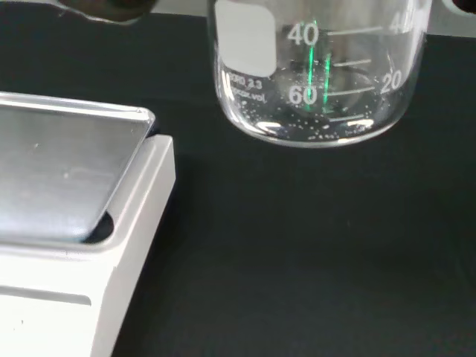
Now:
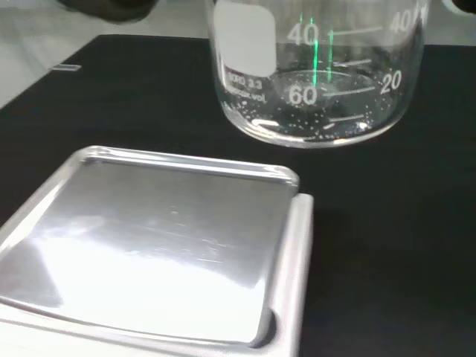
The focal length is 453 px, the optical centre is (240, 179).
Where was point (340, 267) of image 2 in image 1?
[198, 201]
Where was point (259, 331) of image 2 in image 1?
[94, 228]
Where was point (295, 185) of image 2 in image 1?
[151, 124]
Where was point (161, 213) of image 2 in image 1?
[24, 147]
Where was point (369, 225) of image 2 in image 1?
[229, 169]
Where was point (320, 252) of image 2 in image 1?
[183, 191]
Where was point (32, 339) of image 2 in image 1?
out of view
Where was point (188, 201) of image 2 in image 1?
[51, 138]
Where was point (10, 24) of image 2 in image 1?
out of view
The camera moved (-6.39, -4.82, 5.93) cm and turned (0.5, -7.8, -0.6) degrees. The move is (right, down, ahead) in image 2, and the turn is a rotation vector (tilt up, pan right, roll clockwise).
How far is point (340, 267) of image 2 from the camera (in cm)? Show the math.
Same point in image 1: (198, 201)
Lens distortion: small
Corrected for the turn = (198, 201) rotated by (-0.5, 7.8, 0.6) degrees = (260, 205)
Shift in x = 260 - 340 = -80 px
Pixels from centre = 260 - 240 = 20 px
Depth = (focal length * move right - pixels from centre * move ahead) / shift = (453 * (-6.39) - 20 * 5.93) / (-80) = (-2894.67 - 118.6) / (-80) = -3013.27 / (-80) = 37.7 cm
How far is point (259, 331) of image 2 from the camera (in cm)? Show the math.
Same point in image 1: (94, 228)
Lens distortion: small
Corrected for the turn = (94, 228) rotated by (-0.5, 7.8, 0.6) degrees = (159, 229)
Shift in y = 229 - 331 = -102 px
Pixels from centre = 229 - 179 = 50 px
Depth = (focal length * move down - pixels from centre * move ahead) / shift = (453 * (-4.82) - 50 * 5.93) / (-102) = (-2183.46 - 296.5) / (-102) = -2479.96 / (-102) = 24.3 cm
